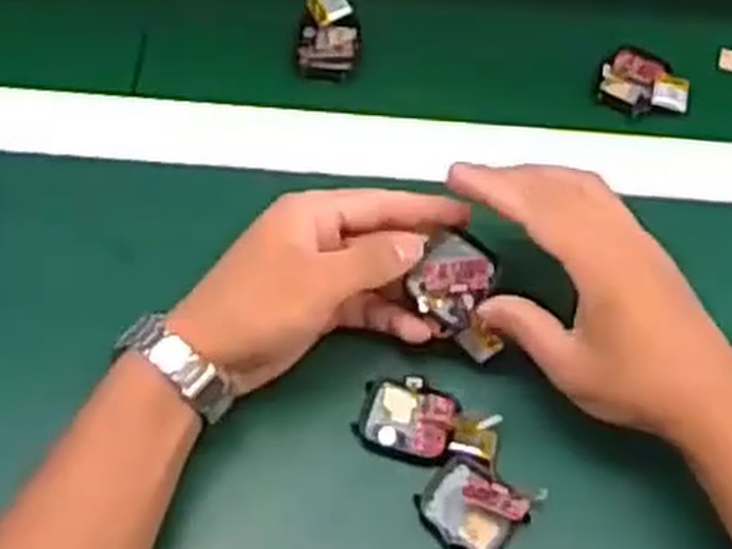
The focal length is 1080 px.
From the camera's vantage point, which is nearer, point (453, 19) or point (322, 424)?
point (322, 424)

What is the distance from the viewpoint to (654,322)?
0.455 m

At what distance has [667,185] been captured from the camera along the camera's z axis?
609mm

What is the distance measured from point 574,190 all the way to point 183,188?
0.217 metres

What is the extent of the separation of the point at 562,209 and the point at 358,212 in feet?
0.319

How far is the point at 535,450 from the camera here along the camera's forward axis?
0.506 m

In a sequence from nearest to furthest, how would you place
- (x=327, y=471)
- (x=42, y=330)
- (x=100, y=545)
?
1. (x=100, y=545)
2. (x=327, y=471)
3. (x=42, y=330)

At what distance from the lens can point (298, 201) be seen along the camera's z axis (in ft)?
1.623

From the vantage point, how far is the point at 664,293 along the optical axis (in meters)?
0.463

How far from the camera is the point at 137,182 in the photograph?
0.581 metres

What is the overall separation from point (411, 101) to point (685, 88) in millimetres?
156

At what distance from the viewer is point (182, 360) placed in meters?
0.470

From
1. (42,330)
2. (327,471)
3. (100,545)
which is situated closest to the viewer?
(100,545)

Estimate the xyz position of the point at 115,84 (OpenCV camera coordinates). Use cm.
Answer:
(-13.9, -10.6, 61.8)

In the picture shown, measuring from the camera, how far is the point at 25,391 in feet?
1.859

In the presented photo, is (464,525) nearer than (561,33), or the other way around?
(464,525)

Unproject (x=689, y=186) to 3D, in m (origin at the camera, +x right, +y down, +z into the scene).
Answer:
(0.184, -0.050, 0.605)

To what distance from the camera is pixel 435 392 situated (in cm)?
51.7

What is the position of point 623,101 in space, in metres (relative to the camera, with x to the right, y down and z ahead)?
(0.146, -0.099, 0.609)

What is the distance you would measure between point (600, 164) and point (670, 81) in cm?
6.5

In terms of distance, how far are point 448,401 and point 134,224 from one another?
0.193 meters

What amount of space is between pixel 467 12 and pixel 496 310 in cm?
20.8

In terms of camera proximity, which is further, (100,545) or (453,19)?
(453,19)
